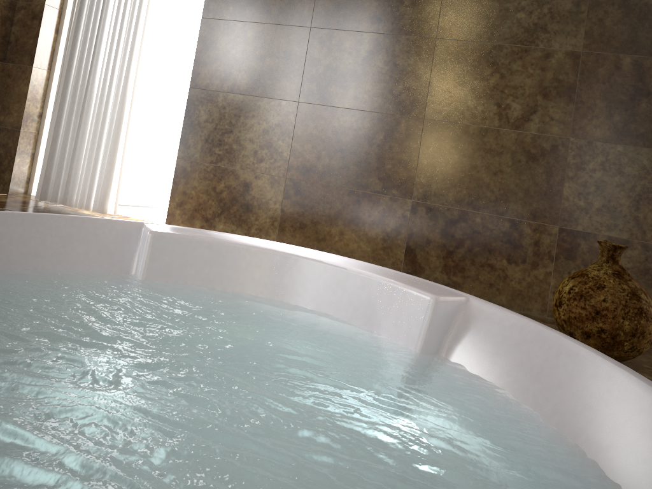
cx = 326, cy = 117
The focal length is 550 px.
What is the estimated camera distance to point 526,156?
2250 millimetres

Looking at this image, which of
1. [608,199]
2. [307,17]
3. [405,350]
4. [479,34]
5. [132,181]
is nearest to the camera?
[405,350]

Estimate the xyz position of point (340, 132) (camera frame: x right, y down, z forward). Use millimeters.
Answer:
(68, 67, 2492)

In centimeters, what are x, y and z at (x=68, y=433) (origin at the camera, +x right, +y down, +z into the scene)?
(-34, 42, 73)

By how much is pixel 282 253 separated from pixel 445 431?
2.45 feet

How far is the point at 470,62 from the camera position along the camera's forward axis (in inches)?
92.8

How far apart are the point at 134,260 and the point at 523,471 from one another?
1.14 meters

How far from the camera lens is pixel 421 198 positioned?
236cm

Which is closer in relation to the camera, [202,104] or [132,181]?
[202,104]

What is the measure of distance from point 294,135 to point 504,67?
0.97m

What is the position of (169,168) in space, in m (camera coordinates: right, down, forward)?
(-1.04, 0.34, 3.65)

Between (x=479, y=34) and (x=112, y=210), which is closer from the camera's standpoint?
(x=479, y=34)

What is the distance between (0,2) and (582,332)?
3180 millimetres

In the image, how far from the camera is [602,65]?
2.20 meters

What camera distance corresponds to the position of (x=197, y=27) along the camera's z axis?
3725 mm

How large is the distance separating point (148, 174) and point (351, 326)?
98.0 inches

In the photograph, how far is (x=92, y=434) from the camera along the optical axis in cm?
75

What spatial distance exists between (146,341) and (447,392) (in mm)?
599

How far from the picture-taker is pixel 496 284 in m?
2.23

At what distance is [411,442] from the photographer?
853 mm

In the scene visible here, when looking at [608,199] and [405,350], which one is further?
[608,199]

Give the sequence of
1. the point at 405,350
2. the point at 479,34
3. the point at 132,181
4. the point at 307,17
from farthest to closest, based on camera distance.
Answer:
the point at 132,181 → the point at 307,17 → the point at 479,34 → the point at 405,350

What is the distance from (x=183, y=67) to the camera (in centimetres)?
367
